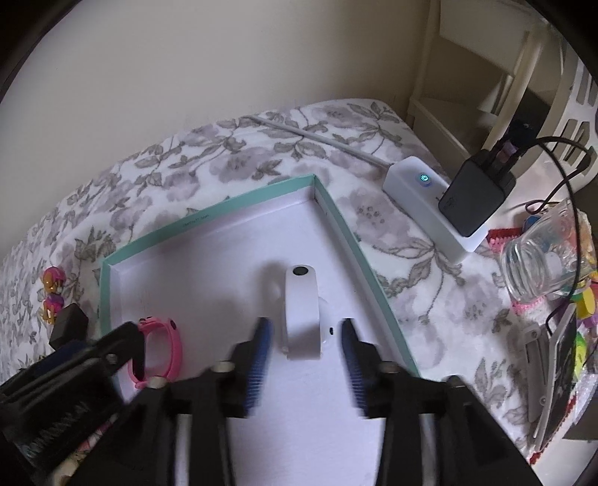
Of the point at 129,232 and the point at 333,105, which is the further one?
the point at 333,105

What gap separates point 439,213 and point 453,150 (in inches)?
7.54

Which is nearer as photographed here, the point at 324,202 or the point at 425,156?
the point at 324,202

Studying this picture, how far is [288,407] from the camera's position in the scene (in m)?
0.141

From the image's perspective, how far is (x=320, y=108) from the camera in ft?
0.969

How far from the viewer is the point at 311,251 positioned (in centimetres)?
19.2

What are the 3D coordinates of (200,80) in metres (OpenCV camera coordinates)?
(-0.151, -0.271, 0.235)

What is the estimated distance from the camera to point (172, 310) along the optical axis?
173 millimetres

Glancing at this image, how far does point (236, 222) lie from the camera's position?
0.204 meters

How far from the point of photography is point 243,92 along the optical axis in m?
0.275

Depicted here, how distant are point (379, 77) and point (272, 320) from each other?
0.419m

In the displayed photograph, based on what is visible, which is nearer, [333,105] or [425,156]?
[425,156]

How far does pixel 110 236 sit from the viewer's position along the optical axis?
21.1cm

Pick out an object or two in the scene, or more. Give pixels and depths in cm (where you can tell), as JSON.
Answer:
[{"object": "white watch", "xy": [303, 314], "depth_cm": 12.4}, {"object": "glass jar", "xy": [542, 258]}, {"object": "pink watch", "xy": [159, 348], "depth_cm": 15.8}, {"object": "white power strip", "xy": [430, 198], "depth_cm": 18.2}]

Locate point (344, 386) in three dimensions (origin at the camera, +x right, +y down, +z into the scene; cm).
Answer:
(2.9, 8.8, 14.6)

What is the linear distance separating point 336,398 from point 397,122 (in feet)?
1.187

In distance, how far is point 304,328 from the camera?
0.402 feet

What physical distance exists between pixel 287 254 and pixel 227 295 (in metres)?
0.060
